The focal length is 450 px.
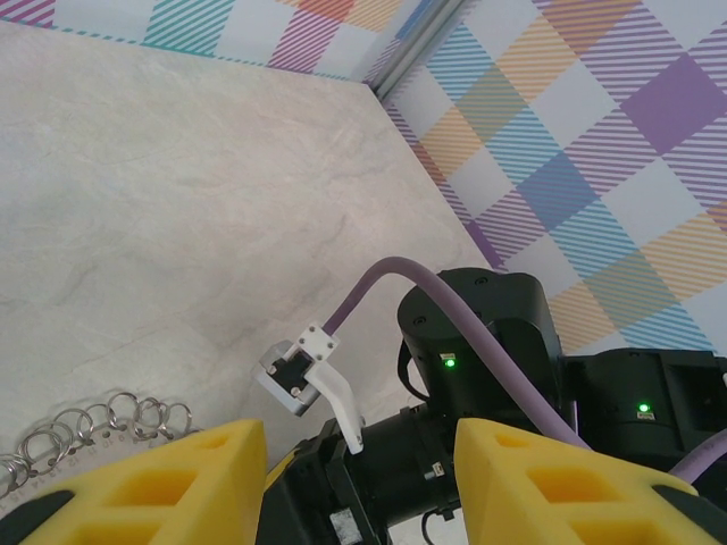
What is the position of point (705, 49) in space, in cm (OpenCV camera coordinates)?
(41.9, -27.0, 53.1)

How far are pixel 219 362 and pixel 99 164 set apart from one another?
19.6 centimetres

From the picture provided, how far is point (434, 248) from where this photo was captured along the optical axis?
61.2 centimetres

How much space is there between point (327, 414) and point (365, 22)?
0.57 meters

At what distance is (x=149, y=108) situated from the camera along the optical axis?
1.430ft

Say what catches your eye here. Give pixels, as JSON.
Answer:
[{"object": "keyring", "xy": [97, 422]}]

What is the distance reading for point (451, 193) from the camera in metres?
0.78

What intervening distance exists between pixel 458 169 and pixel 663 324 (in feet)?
1.27

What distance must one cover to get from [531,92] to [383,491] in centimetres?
62.9

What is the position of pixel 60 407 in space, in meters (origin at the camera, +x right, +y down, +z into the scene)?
(-0.178, 0.080, 0.265)

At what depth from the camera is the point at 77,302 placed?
0.30 m

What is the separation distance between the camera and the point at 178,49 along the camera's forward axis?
52.3 cm

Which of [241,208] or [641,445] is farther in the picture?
[241,208]

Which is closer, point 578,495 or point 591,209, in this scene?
point 578,495

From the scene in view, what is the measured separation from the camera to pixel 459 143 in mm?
756

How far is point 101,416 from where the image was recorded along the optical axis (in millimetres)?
275

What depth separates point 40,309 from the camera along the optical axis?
0.29 meters

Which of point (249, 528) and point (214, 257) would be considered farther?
point (214, 257)
